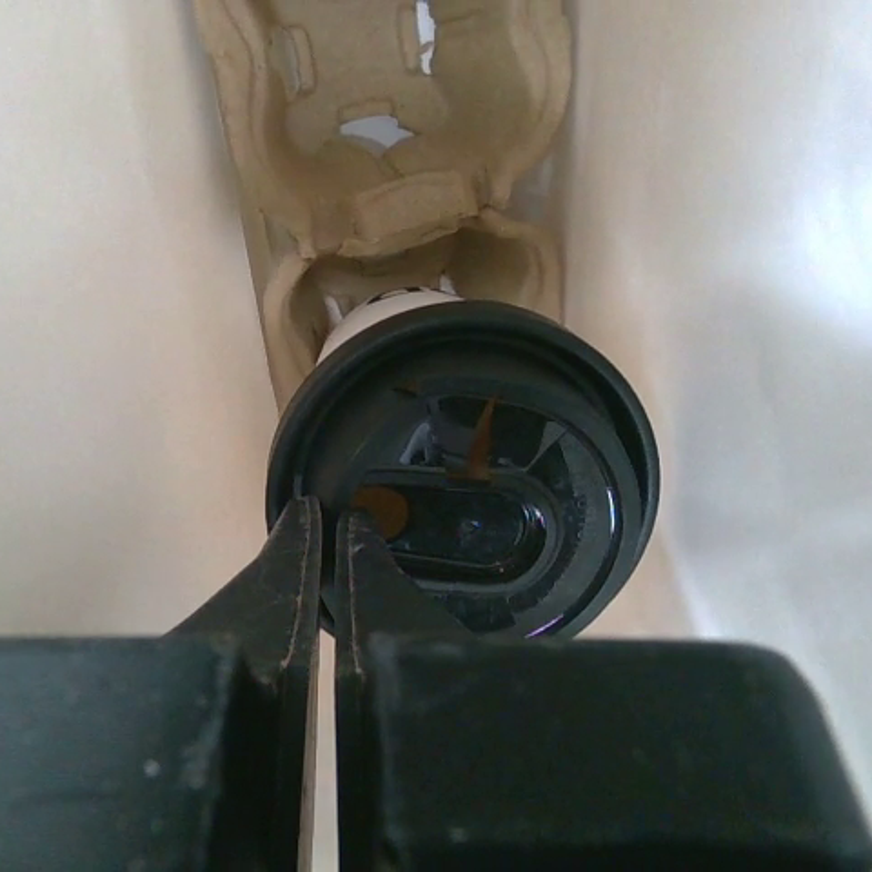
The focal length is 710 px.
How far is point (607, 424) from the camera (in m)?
0.14
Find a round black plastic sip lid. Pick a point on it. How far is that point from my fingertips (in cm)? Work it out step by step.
Where the fingertips would meet: at (329, 521), depth ≈ 14.9 cm
Round black plastic sip lid: at (491, 440), depth ≈ 14.3 cm
Forward = object depth − fingertip depth = 14.3 − 14.9 = -0.6 cm
Right of the fingertips ≈ 3.3 cm
Down from the fingertips ≈ -1.7 cm
Distance = √(forward² + right² + down²) = √((-0.6)² + 3.3² + (-1.7)²) = 3.8 cm
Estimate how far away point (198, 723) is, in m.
0.03
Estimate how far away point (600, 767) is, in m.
0.03
